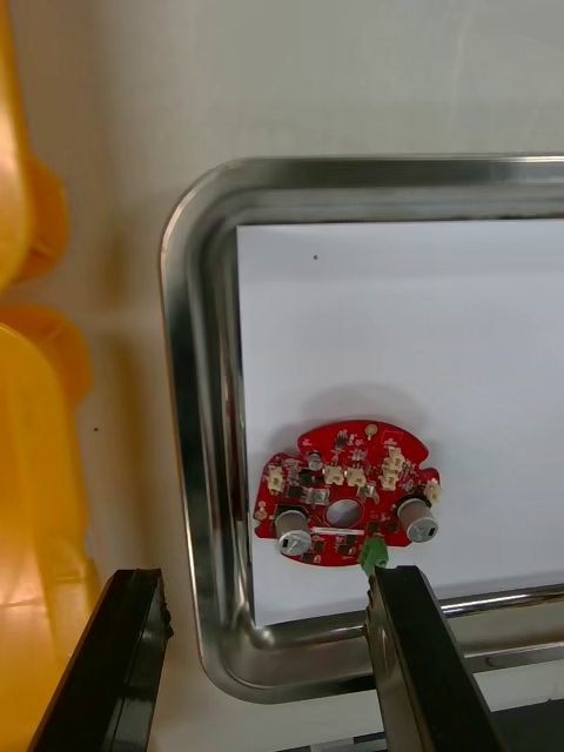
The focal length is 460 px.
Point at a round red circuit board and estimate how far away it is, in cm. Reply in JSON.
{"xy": [346, 494], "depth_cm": 22.8}
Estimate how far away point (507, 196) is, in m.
0.19
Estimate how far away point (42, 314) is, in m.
0.19
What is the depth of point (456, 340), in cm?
22.6
